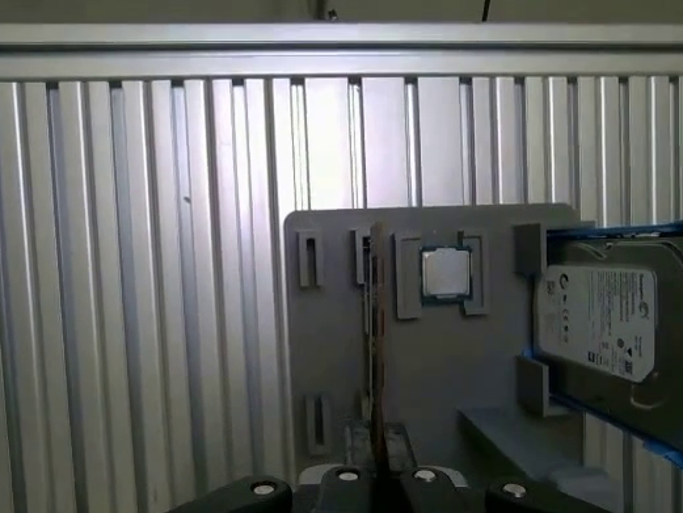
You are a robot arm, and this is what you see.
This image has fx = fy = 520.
> How far does the spot at <564, 427> lie from the point of view of this shot? Use millimeters. Reply in plain English.
It's roughly 371 millimeters from the lens.
> For this image, determine the depth of the spot at <193, 389>. Use millimeters. Reply in plain English.
I'd say 347 millimeters.
> What is the depth value of the spot at <441, 197>? Use millimeters. Reply in plain English.
Roughly 363 millimeters.
> is the spot at <649, 466> further away than 630 millimeters from cam
(Y/N)
N
> Estimate depth: the spot at <496, 493>. Use millimeters. Reply in plain English.
Close to 104 millimeters.
